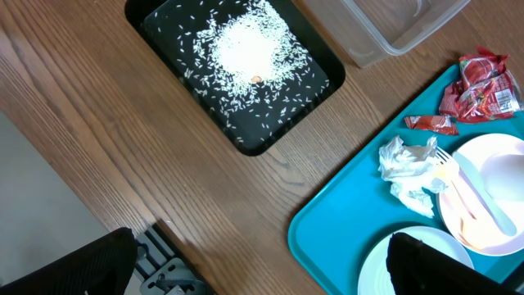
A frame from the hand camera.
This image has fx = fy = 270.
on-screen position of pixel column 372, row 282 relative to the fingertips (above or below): below
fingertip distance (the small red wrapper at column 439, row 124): 40.3 cm
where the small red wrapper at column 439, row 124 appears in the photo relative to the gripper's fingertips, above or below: above
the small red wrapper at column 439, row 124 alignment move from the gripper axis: right by 26.2 cm; down by 6.8 cm
